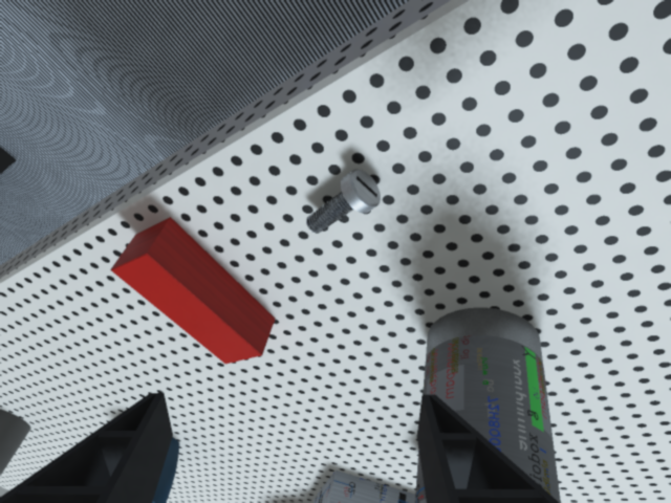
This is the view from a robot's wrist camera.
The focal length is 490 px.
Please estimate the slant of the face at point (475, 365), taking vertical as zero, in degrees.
0

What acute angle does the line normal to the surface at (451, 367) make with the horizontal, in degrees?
0

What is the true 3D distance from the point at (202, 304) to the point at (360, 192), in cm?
9

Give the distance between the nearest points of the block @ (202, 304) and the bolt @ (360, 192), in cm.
6

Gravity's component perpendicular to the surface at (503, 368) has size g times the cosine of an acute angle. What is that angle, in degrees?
90

